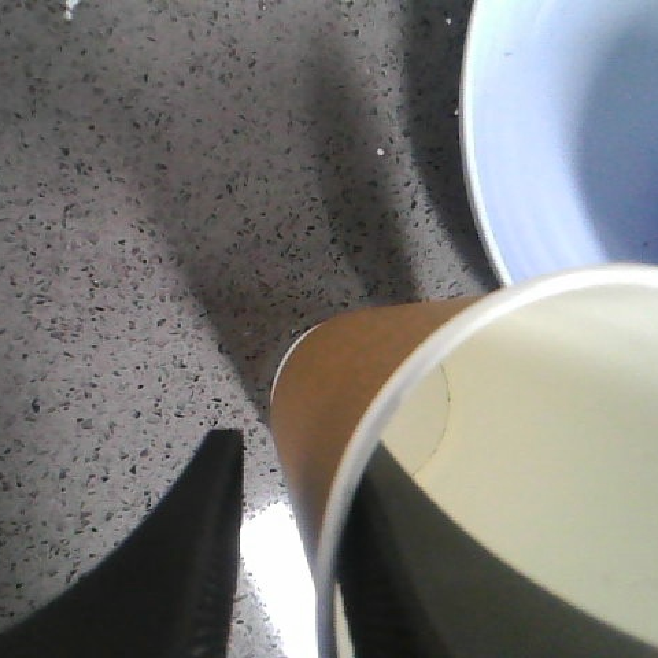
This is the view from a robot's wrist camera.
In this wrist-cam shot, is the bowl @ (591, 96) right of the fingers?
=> yep
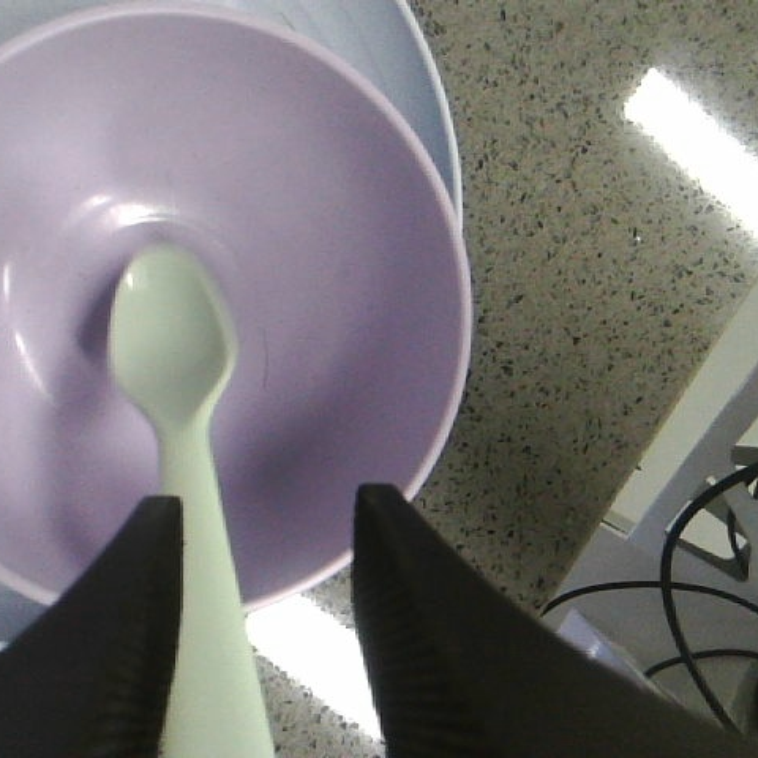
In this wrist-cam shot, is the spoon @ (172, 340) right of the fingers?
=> nope
